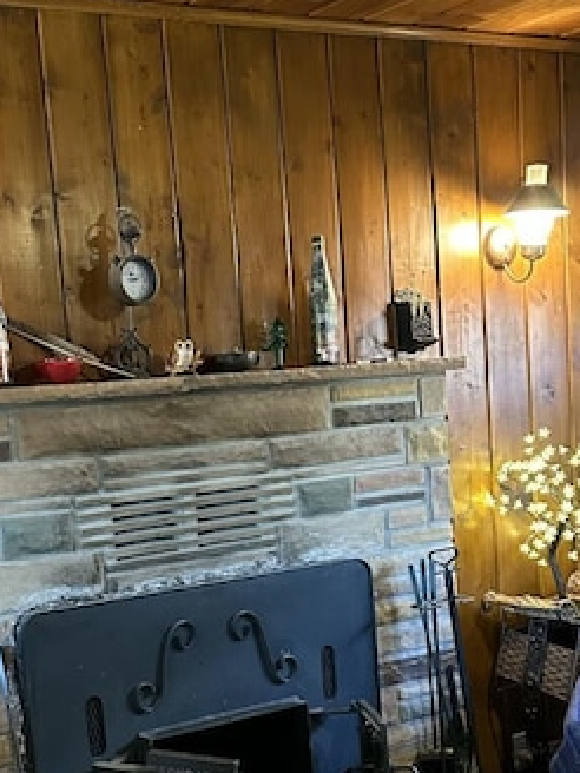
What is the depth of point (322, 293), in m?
3.783
